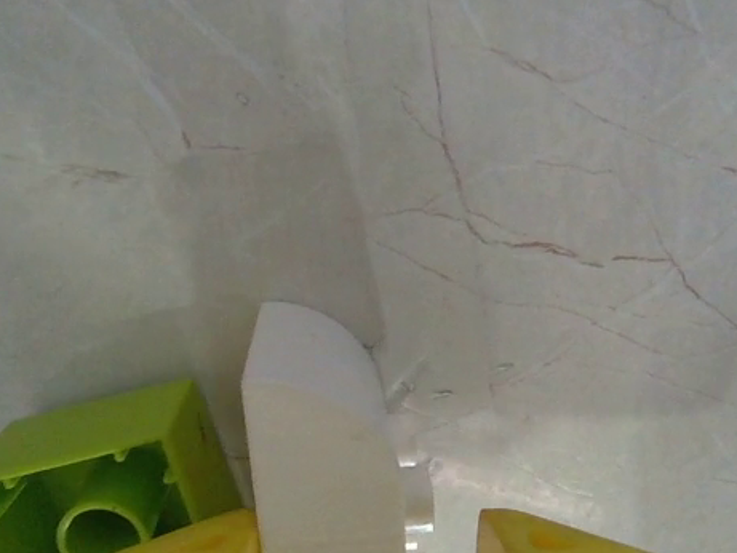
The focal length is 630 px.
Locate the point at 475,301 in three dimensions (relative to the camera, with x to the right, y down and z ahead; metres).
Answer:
(0.018, 0.004, 0.107)

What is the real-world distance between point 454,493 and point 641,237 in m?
0.057

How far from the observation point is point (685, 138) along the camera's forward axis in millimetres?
103

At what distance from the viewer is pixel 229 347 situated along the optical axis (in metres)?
0.106

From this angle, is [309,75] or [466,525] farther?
[466,525]

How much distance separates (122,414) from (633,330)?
88 mm

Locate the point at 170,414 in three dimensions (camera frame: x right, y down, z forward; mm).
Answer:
(-30, 21, 94)

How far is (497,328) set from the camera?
0.109 m

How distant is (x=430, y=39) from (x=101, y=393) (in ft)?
0.261

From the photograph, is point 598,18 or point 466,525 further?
point 466,525

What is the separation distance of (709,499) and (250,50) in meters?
0.119

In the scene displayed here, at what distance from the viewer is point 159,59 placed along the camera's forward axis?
0.094 meters

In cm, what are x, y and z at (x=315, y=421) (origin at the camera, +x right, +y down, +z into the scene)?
(-0.7, 1.8, 7.9)

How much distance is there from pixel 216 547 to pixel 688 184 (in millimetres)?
91

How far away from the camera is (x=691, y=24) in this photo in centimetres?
9.8

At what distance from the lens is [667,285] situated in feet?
0.358

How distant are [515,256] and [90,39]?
0.241 feet

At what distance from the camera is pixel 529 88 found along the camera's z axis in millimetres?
99

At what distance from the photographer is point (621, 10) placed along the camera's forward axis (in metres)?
0.097

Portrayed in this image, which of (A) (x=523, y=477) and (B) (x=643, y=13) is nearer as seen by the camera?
(B) (x=643, y=13)

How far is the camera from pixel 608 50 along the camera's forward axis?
98mm
